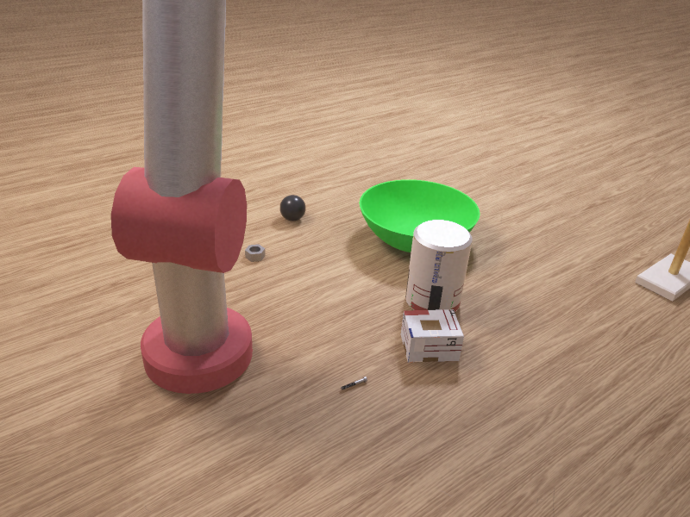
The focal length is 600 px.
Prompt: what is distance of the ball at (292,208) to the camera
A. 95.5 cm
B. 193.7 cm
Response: A.

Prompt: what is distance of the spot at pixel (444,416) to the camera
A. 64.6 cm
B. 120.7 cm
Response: A.

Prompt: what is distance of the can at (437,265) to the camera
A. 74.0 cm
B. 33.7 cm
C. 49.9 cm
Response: A.

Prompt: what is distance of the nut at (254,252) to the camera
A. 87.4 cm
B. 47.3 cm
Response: A.

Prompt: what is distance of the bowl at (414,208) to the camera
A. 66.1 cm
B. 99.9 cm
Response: B.

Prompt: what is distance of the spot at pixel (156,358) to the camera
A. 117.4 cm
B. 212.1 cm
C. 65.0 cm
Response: C.

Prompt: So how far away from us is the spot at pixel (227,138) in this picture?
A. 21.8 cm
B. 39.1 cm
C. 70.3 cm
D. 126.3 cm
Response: D.

